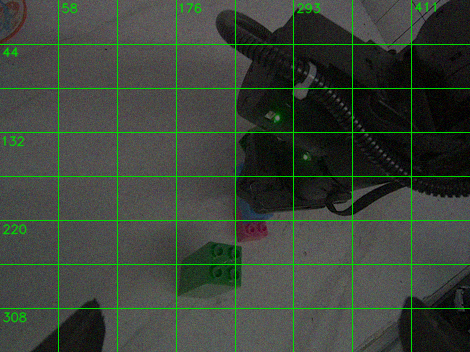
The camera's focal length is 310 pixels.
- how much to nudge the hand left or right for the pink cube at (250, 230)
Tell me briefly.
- 1.4 centimeters right.
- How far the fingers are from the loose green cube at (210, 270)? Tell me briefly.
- The loose green cube at (210, 270) is 16.6 centimeters away.
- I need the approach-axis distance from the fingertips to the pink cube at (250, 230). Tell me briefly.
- About 20.5 centimeters along the axis.
